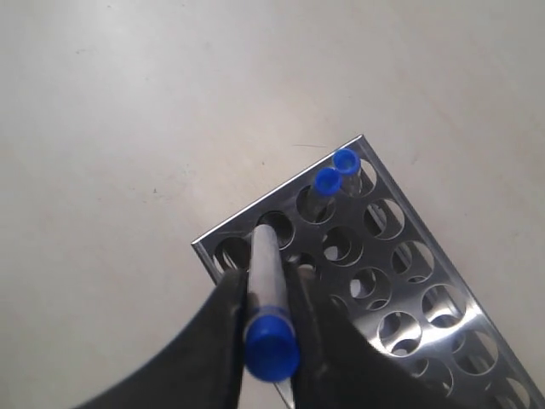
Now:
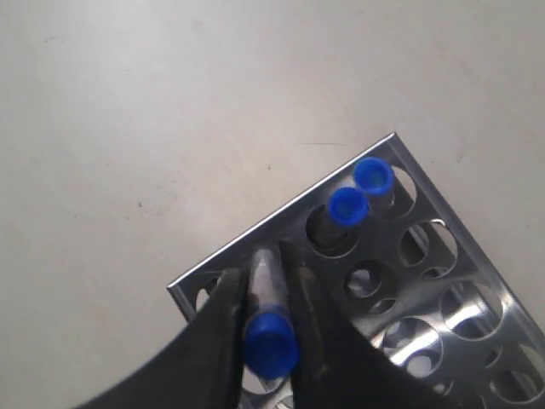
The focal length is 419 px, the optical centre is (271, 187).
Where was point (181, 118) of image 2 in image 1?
[191, 120]
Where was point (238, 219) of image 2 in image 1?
[237, 204]
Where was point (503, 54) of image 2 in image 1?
[448, 80]
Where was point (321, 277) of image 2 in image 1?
[306, 238]
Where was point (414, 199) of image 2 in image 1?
[374, 184]
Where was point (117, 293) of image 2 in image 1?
[134, 264]
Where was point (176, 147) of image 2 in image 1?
[186, 145]
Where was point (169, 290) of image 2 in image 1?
[193, 246]
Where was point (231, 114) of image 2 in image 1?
[232, 119]
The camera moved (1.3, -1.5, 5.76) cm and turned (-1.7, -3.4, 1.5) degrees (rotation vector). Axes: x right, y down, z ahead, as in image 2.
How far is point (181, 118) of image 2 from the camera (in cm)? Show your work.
Same point in image 1: (191, 120)
Lens distortion: small
With the camera's turn undone = (191, 120) rotated by (1.7, 3.4, -1.5) degrees = (214, 110)
Shift in x = 214 − 181 = 33 px
Pixels from centre = 214 − 271 = -57 px
Depth = (focal length × move right − pixels from centre × move ahead) ÷ shift = (419 × 1.3 − (-57) × 5.76) ÷ 33 = (544.7 − (-328.32)) ÷ 33 = 873.02 ÷ 33 = 26.5 cm
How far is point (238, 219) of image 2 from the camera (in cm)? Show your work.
Same point in image 1: (237, 204)
Lens distortion: small
With the camera's turn undone = (237, 204) rotated by (1.7, 3.4, -1.5) degrees = (262, 192)
Shift in y = 192 − 219 = -27 px
Pixels from centre = 192 − 187 = 5 px
Depth = (focal length × move down − pixels from centre × move ahead) ÷ shift = (419 × (-1.5) − 5 × 5.76) ÷ (-27) = (-628.5 − 28.8) ÷ (-27) = -657.3 ÷ (-27) = 24.3 cm
